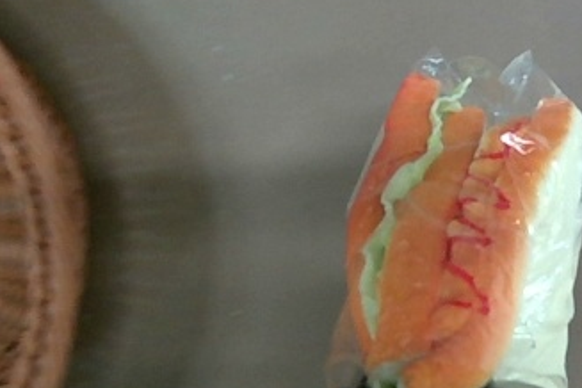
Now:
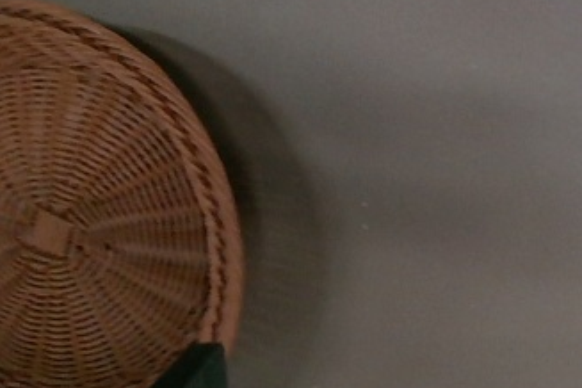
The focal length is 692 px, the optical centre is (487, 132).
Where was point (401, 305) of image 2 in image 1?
[303, 169]
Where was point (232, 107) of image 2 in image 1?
out of view
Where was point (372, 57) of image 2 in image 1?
out of view
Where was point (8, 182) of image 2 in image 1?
out of view
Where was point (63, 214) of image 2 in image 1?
out of view
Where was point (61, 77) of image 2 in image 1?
out of view
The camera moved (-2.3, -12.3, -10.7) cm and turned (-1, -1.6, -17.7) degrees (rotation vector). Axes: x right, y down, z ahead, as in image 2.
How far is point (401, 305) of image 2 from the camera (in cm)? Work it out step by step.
Match in image 1: (303, 169)
Lens distortion: small
Corrected for the turn = (303, 169) rotated by (1, 1.6, 17.7) degrees = (323, 103)
Shift in y = 103 - 305 = -202 px
Pixels from centre = 103 - 132 = -29 px
Depth = (focal length × move down - pixels from centre × move ahead) / shift = (692 × (-12.3) - (-29) × (-10.7)) / (-202) = (-8511.6 - 310.3) / (-202) = -8821.9 / (-202) = 43.7 cm
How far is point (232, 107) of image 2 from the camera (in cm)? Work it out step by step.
Match in image 1: out of view, so can't triangulate
Estimated depth ≈ 43.5 cm
